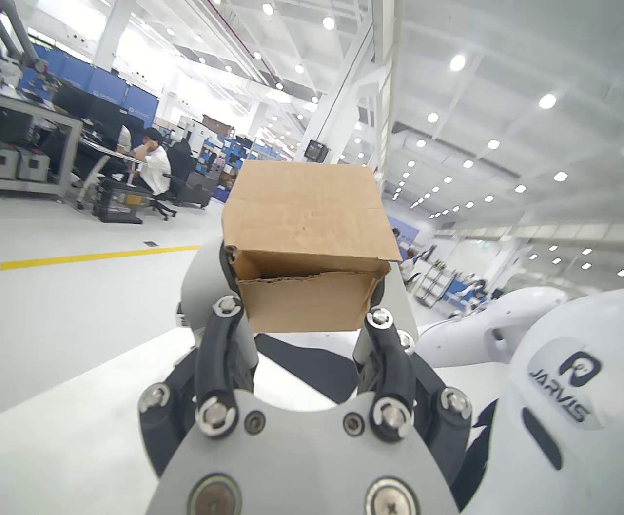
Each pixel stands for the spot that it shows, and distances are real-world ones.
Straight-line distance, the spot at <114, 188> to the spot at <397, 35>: 7.00 meters.
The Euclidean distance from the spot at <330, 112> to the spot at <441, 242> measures 5.38 meters.
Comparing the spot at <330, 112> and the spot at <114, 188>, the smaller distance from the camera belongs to the spot at <114, 188>.
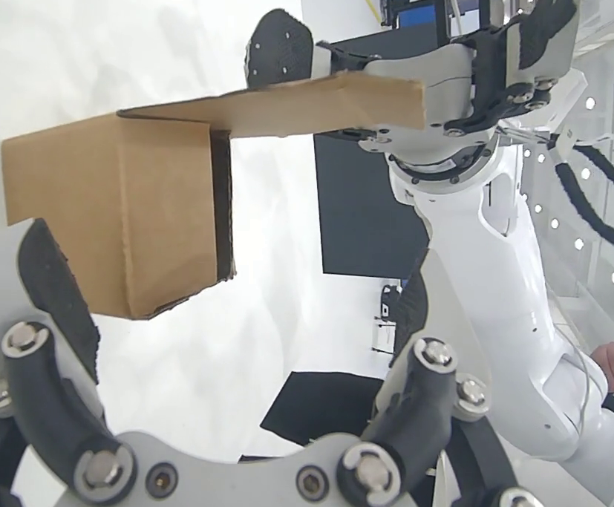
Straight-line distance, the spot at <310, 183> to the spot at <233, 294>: 0.28 meters.
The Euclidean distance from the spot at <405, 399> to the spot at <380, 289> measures 6.60 meters.
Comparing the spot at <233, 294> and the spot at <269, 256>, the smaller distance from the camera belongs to the spot at <233, 294>.
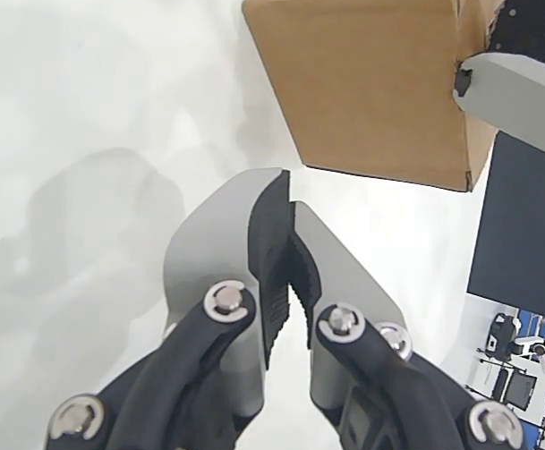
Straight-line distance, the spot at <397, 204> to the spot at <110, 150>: 0.25 meters.
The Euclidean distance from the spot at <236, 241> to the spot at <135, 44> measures 0.08 meters.
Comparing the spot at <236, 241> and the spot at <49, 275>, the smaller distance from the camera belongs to the spot at <236, 241>.
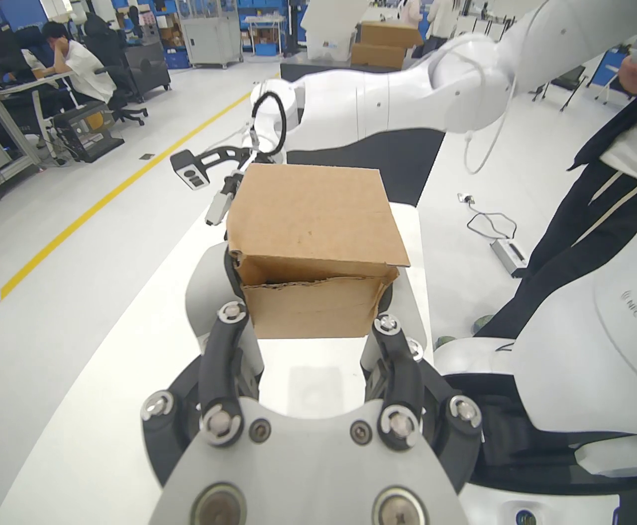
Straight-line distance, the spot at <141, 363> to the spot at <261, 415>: 0.46 meters.
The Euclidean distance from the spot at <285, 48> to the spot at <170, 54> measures 2.63 meters.
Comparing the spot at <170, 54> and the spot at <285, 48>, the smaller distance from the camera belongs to the spot at <170, 54>.
